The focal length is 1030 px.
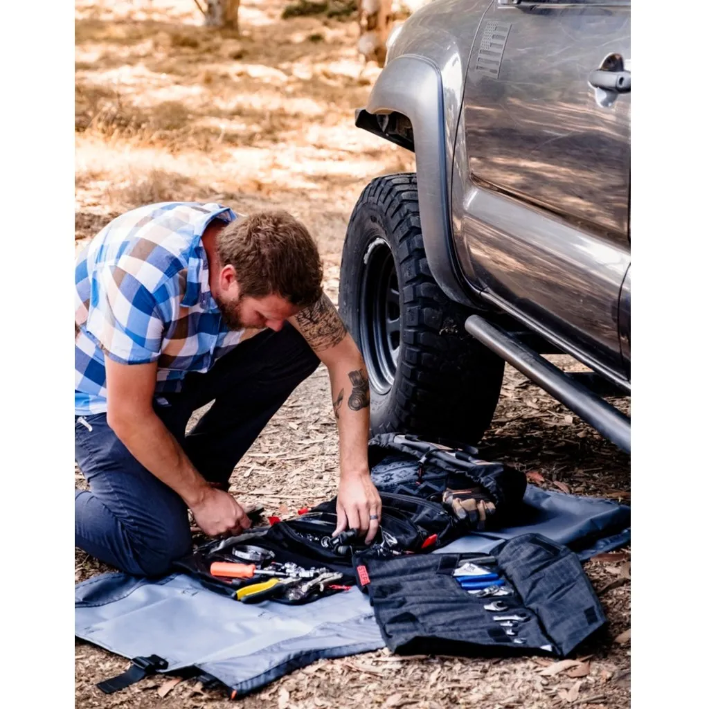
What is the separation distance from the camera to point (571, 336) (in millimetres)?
2762

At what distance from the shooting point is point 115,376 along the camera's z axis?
9.25 feet

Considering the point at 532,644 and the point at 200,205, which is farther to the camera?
the point at 200,205

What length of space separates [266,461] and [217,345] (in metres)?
1.00

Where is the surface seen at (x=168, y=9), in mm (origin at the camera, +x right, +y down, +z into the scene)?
(-2915, -5411, 16172)

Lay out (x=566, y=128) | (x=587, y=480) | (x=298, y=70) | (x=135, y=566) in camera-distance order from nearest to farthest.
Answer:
1. (x=566, y=128)
2. (x=135, y=566)
3. (x=587, y=480)
4. (x=298, y=70)

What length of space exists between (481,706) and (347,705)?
0.31 m

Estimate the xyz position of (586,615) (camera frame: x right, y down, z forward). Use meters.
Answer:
(0.59, 0.67, 2.64)

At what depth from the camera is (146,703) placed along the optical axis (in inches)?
96.3

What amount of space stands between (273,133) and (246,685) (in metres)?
9.16

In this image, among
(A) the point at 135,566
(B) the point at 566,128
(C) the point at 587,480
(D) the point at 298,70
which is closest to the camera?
(B) the point at 566,128

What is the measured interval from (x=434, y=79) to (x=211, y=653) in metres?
1.94

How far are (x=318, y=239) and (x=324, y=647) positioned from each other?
5.36 m

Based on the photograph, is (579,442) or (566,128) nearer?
(566,128)

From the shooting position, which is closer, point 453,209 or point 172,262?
point 172,262

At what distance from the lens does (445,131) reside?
3344 mm

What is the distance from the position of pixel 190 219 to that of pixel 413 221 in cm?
115

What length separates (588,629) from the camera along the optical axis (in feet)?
8.45

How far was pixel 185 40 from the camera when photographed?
1427cm

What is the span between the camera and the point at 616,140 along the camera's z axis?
2.33m

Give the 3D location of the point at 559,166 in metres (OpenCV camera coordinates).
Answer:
(0.52, -0.48, 2.62)

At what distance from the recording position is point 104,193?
853cm

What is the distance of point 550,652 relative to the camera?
8.35 ft
